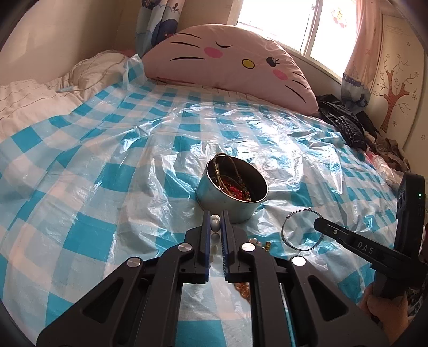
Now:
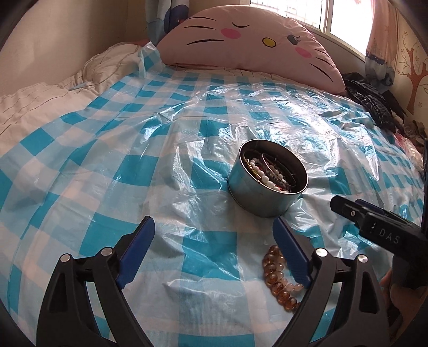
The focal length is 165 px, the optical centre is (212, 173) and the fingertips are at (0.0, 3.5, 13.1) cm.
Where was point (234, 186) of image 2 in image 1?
[201, 196]
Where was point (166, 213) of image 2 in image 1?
[141, 215]
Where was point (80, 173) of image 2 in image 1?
[65, 174]
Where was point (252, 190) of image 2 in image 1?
[216, 199]
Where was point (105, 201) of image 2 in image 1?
[87, 202]
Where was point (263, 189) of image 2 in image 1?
[226, 198]
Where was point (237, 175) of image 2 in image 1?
[204, 186]
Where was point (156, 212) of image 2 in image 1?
[133, 215]
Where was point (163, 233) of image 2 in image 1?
[138, 232]
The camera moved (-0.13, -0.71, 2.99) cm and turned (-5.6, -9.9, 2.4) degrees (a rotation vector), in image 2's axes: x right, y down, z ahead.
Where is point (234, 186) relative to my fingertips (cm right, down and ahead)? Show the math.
Match in image 1: (201, 196)
Lens distortion: small
Corrected for the turn = (201, 196) rotated by (5.6, 9.9, -2.4) degrees = (230, 180)
Disparity in y = 180 − 186 = -6 px, too small to triangulate
Depth ≈ 19.6 cm
Right of the camera = (x − centre x) × depth ÷ focal length = (234 − 212) × 19.6 ÷ 165 = 2.6 cm
Down from the camera = (y − centre y) × depth ÷ focal length = (186 − 173) × 19.6 ÷ 165 = 1.5 cm
Offset = (right, down, depth) − fingertips = (2.6, 1.5, 19.6) − (0.0, 3.5, 13.1) = (2.6, -2.0, 6.5) cm
Is that point where the fingertips would close? no
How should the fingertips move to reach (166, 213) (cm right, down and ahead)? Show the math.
Match in image 1: (141, 215)
Lens distortion: too large to triangulate
Depth ≈ 16.7 cm
Right of the camera ≈ -4.9 cm
Down from the camera ≈ 4.2 cm
Offset = (right, down, depth) − fingertips = (-4.9, 4.2, 16.7) − (0.0, 3.5, 13.1) = (-4.9, 0.7, 3.6) cm
Is that point where the fingertips would close? no
